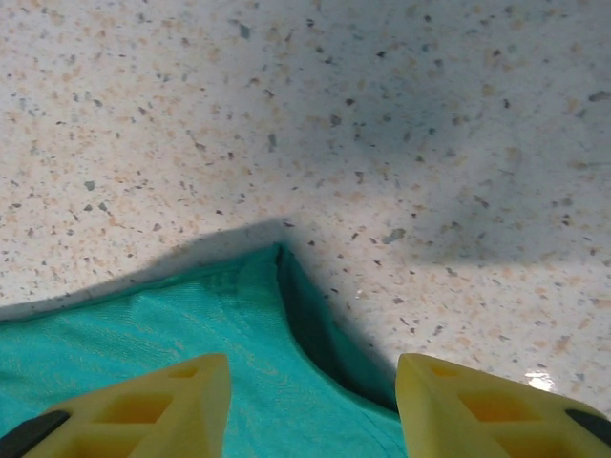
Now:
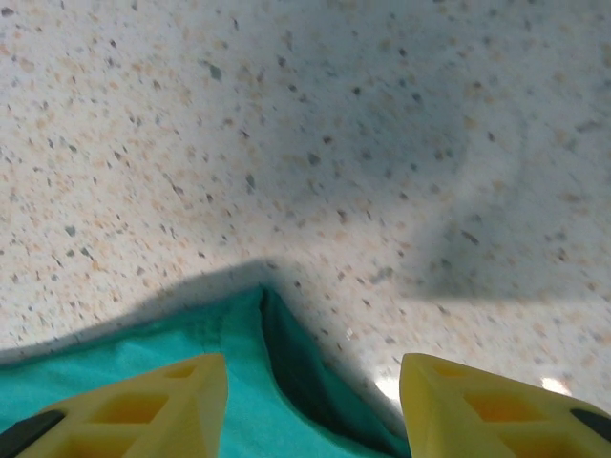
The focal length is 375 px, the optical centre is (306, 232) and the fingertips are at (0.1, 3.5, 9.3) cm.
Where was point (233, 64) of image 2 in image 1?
[263, 24]
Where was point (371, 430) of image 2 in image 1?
[375, 388]
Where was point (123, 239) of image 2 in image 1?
[142, 194]
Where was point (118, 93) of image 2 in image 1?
[147, 49]
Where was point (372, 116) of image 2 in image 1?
[395, 80]
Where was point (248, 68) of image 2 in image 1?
[277, 28]
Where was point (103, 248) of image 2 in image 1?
[121, 203]
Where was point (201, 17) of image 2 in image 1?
out of view
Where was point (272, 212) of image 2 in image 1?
[292, 171]
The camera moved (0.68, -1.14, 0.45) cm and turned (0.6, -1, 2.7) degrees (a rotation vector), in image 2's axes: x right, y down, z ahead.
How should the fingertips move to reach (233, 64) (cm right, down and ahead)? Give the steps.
Same point in image 1: (263, 24)
Lens distortion: small
With the camera's turn undone = (263, 24) rotated by (-0.6, 1, -2.7) degrees = (260, 32)
Shift in y = 32 - 64 = -32 px
Pixels from centre = 32 - 232 = -200 px
Depth = (focal length * move down - pixels from centre * move ahead) / shift = (375 * (-1.14) - (-200) * 0.45) / (-32) = (-427.5 - (-90)) / (-32) = -337.5 / (-32) = 10.5 cm
Right of the camera = (x - centre x) * depth / focal length = (233 - 306) * 10.5 / 375 = -2.0 cm
Down from the camera = (y - centre y) * depth / focal length = (64 - 232) * 10.5 / 375 = -4.7 cm
From the fingertips = (right, down, depth) - fingertips = (-2.0, -4.7, 10.5) - (0.1, 3.5, 9.3) = (-2.1, -8.2, 1.2) cm
Would the fingertips close on that exact spot? no
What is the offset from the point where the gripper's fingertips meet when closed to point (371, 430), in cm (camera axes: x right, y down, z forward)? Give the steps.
Same point in image 1: (375, 388)
Lens distortion: small
With the camera's turn undone = (375, 388) rotated by (-0.6, 1, -2.7) degrees = (390, 390)
Shift in y = 390 - 430 = -40 px
Pixels from centre = 390 - 232 = 158 px
Depth = (focal length * move down - pixels from centre * move ahead) / shift = (375 * (-1.14) - 158 * 0.45) / (-40) = (-427.5 - 71.1) / (-40) = -498.6 / (-40) = 12.5 cm
Right of the camera = (x - centre x) * depth / focal length = (371 - 306) * 12.5 / 375 = 2.2 cm
Down from the camera = (y - centre y) * depth / focal length = (430 - 232) * 12.5 / 375 = 6.6 cm
From the fingertips = (right, down, depth) - fingertips = (2.2, 6.6, 12.5) - (0.1, 3.5, 9.3) = (2.1, 3.1, 3.2) cm
Would the fingertips close on that exact spot? no
